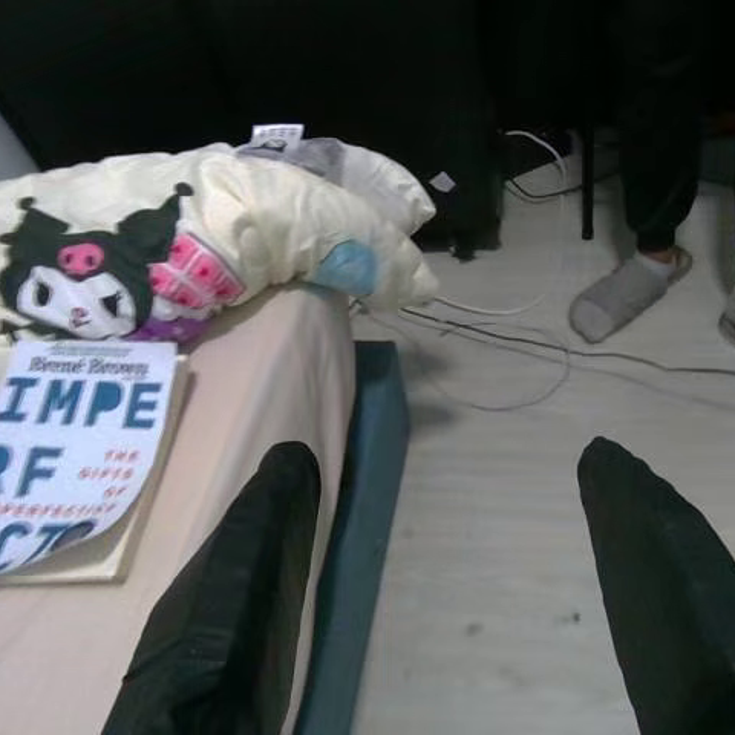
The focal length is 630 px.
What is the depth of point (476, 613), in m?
0.852
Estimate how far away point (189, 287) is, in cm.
57.8
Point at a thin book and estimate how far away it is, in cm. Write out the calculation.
Position in the image: (52, 461)
Edge pixels: (28, 568), (108, 341)
Apparent size = √((108 - 28)² + (568 - 341)²) = 241 px
Real size ≈ 19.5 cm
Depth = focal length · real size / apparent size = 630 · 19.5 / 241 = 51.0 cm
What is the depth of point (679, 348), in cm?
109.3
